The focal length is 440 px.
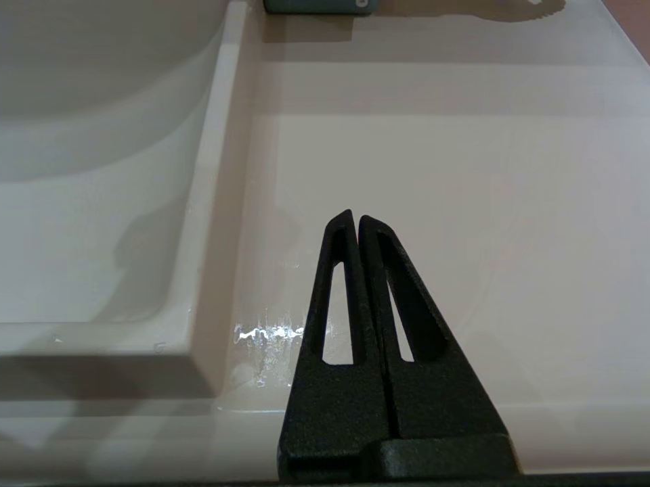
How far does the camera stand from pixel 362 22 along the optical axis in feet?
1.433

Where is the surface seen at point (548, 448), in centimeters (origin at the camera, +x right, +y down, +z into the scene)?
(11.1, 10.1, 21.2)

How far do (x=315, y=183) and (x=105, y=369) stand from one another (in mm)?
181

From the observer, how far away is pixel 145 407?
0.230 m

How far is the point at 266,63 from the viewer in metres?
0.399

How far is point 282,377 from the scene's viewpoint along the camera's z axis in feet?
0.776

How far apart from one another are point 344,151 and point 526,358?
191 millimetres

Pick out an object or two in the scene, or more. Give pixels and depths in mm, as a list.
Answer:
- tabletop (502,203): 305 mm

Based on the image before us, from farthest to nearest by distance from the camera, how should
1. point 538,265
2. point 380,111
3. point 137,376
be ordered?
point 380,111, point 538,265, point 137,376

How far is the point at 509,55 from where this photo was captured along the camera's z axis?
40.5 centimetres

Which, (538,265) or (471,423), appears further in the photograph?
(538,265)

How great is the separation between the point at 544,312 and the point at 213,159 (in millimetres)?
221

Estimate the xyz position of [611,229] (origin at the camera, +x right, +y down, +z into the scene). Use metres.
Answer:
(0.195, -0.009, 0.293)

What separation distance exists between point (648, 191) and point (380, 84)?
0.224 metres

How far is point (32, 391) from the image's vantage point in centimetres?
22.3

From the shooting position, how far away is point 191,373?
0.692 feet

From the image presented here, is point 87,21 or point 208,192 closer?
point 208,192

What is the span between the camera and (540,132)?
0.346 m
